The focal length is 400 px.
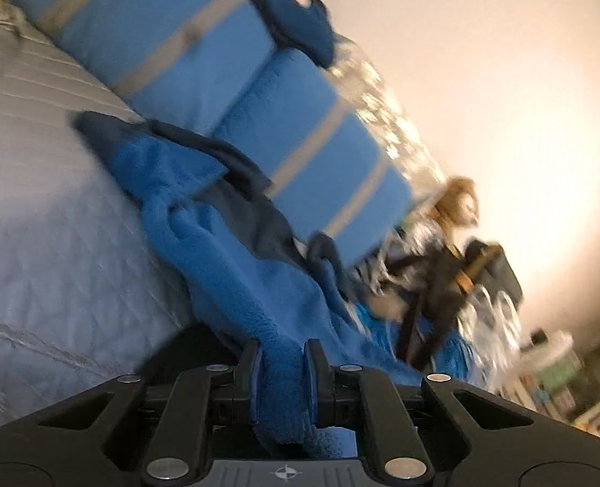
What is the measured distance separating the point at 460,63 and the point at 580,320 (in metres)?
2.665

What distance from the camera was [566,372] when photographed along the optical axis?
3397mm

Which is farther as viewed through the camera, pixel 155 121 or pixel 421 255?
pixel 421 255

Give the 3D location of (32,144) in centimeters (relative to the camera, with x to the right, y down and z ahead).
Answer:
(-29.8, -11.3, 36.7)

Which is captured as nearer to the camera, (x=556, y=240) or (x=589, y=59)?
(x=589, y=59)

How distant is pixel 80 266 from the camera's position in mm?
337

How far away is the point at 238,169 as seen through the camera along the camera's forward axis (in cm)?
70.3

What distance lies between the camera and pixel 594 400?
3100mm

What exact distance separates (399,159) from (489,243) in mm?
612

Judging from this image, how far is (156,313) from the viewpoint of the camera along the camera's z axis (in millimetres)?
394

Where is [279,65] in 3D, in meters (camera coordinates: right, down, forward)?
(-0.040, -0.369, 0.776)

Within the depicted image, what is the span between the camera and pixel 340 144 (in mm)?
904

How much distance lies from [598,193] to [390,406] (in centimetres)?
234.8

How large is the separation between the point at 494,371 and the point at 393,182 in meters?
0.735

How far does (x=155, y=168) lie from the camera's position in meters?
0.497

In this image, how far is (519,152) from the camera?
1445mm

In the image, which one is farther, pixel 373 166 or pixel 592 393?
pixel 592 393

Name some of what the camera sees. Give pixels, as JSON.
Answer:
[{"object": "blue fleece garment", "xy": [235, 270]}]
